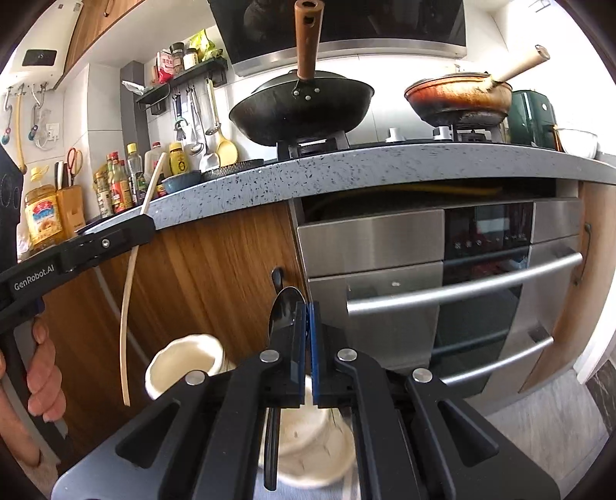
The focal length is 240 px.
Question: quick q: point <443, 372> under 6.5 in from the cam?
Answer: nope

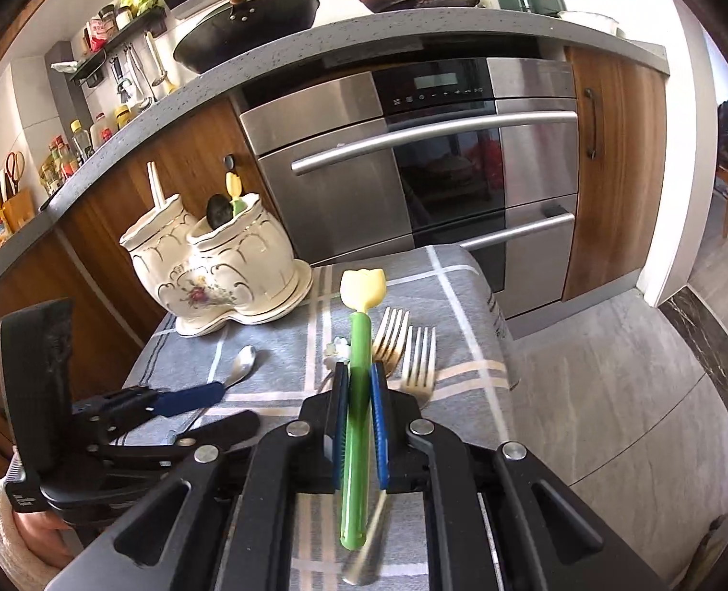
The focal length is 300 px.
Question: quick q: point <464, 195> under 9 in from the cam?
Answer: nope

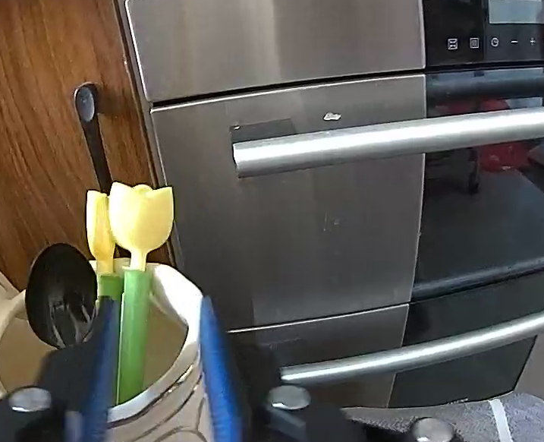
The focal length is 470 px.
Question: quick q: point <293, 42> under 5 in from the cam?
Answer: nope

